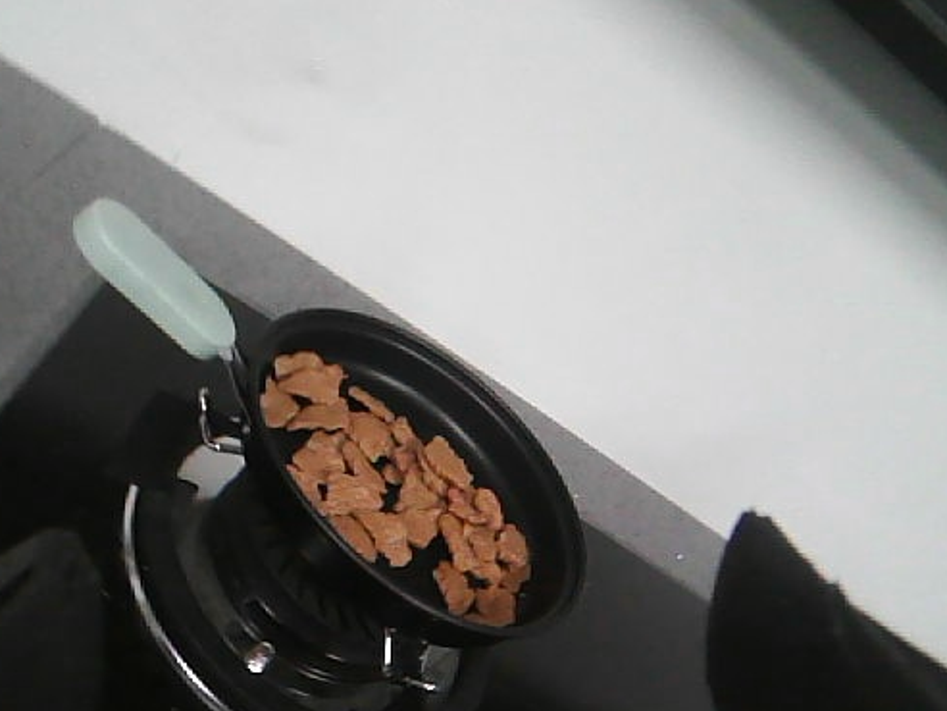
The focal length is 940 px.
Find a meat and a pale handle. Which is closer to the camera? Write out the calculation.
Meat: pixel (281, 407), depth ≈ 37.4 cm
Pale handle: pixel (118, 243), depth ≈ 29.4 cm
Depths: 29.4 < 37.4
Closer: pale handle
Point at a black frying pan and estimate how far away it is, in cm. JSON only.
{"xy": [397, 365], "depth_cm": 43.9}
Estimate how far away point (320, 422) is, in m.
0.377
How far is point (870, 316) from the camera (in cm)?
62.4
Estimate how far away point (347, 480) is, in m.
0.360
